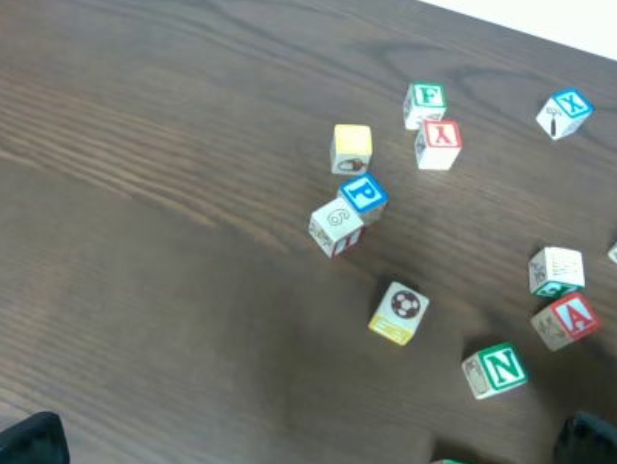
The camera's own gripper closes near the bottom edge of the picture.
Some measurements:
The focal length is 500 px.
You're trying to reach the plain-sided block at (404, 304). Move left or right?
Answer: right
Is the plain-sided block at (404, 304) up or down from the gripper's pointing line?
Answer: down
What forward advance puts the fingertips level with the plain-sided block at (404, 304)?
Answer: 23.8 cm
